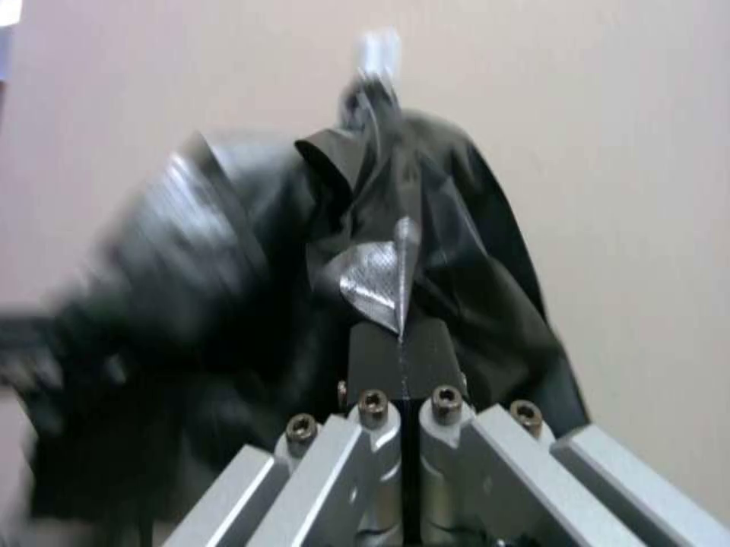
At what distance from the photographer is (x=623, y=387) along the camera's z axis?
0.330 meters

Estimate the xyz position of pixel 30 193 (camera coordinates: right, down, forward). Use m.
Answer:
(-0.480, -0.091, 0.527)

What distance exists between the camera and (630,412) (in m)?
0.328

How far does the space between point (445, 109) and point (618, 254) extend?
195mm

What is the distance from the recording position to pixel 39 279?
0.510 meters

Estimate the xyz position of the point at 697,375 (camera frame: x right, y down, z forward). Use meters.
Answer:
(0.290, 0.064, 0.317)

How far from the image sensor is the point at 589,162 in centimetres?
34.5

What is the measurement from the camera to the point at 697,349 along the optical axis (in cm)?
31.7

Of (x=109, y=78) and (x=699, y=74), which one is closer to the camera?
(x=699, y=74)

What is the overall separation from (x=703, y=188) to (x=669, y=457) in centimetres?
18.0

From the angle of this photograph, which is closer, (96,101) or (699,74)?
(699,74)

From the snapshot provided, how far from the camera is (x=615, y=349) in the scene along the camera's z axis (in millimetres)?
333

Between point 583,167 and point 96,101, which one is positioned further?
point 96,101

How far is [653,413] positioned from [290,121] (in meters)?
0.422

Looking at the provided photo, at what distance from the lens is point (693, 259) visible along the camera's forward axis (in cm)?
32.1

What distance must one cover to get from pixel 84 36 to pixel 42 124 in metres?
0.114

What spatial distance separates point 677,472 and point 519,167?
0.244m

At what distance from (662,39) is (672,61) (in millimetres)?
18

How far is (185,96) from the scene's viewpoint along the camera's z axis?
46.6 cm

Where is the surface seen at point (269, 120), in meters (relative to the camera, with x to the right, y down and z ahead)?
(-0.111, -0.138, 0.433)

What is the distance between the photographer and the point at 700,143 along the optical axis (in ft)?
1.063
